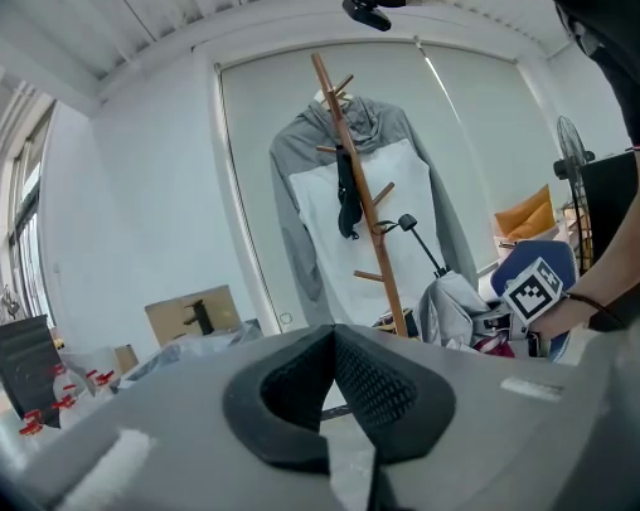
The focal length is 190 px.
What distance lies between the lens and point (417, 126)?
106.4 centimetres

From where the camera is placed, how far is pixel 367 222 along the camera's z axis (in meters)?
0.51

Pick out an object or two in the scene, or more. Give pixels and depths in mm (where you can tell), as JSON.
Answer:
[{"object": "rack", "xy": [369, 213], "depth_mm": 497}, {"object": "umbrella", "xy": [449, 306], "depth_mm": 302}, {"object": "standing fan", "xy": [570, 156]}]

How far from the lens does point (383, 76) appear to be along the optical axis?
3.338 ft

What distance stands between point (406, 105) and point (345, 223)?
127.4 cm

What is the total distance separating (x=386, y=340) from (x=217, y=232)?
0.98 meters

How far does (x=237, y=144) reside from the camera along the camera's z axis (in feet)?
3.43

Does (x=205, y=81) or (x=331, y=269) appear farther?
(x=205, y=81)

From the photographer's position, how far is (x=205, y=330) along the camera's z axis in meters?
0.85

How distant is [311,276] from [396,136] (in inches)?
19.69

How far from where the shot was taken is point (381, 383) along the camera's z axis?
0.07m

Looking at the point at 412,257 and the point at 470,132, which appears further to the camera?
the point at 470,132

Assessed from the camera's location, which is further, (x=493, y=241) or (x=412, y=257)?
(x=493, y=241)

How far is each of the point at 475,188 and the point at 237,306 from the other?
5.828 feet

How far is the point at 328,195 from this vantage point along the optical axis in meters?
0.54

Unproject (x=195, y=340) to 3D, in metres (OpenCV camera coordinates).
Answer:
(-0.597, 0.422, 0.814)

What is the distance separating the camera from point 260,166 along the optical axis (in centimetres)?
106.1

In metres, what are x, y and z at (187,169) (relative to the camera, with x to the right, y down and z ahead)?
(-0.736, -0.448, 0.860)
